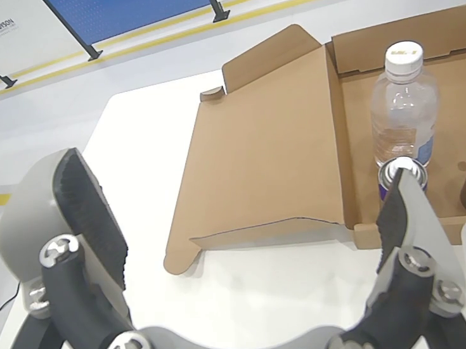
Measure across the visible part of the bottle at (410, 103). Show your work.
True span ≈ 6.1 cm
Edge pixels: (371, 103), (438, 103)
Span in the image = 438 − 371 = 67 px
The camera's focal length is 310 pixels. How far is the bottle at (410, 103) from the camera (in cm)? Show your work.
Distance = focal length × true span / span in the image = 310 × 6.1 / 67 = 28.2 cm
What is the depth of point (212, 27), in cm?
250.9
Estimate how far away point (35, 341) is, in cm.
7.4
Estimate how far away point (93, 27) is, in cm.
294.3
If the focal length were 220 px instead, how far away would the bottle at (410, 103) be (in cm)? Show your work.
Distance = focal length × true span / span in the image = 220 × 6.1 / 67 = 20.0 cm
